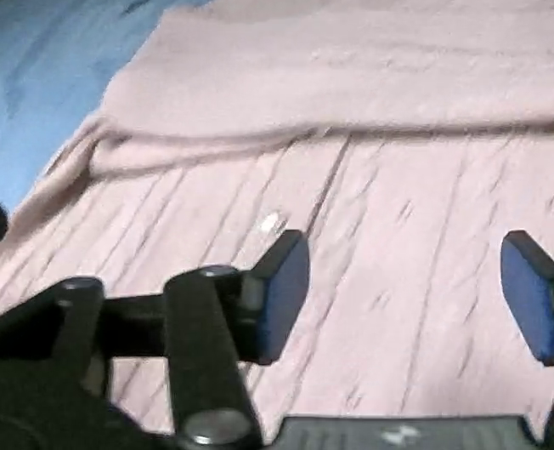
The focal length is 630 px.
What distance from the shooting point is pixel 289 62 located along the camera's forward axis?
0.396 meters

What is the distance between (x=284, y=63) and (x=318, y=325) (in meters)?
0.201

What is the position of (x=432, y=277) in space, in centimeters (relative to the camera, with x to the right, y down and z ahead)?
(6.3, 2.2, 25.4)

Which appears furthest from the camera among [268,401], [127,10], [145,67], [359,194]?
[127,10]

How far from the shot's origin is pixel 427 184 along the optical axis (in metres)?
0.293

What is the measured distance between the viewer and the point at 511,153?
0.282m

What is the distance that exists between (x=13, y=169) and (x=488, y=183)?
0.398 m

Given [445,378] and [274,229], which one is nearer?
[445,378]

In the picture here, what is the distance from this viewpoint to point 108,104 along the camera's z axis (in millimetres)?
424

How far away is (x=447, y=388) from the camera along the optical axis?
0.213 metres

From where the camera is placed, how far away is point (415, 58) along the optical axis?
0.341 meters

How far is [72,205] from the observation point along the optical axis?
41.9 centimetres

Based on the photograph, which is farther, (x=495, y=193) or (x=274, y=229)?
(x=274, y=229)

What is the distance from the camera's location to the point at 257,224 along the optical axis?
327 millimetres

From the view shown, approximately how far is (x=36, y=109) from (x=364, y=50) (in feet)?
1.164

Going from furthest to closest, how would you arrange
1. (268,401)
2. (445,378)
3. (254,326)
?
(268,401) → (445,378) → (254,326)

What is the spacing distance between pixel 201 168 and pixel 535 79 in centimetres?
20.3

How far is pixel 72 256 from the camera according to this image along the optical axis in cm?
37.3

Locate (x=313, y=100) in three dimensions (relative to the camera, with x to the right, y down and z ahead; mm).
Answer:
(20, -69, 350)

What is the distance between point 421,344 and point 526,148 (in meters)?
0.112

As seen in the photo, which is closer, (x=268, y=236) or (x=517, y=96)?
(x=517, y=96)

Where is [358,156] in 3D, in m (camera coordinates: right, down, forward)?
(0.043, -0.036, 0.328)
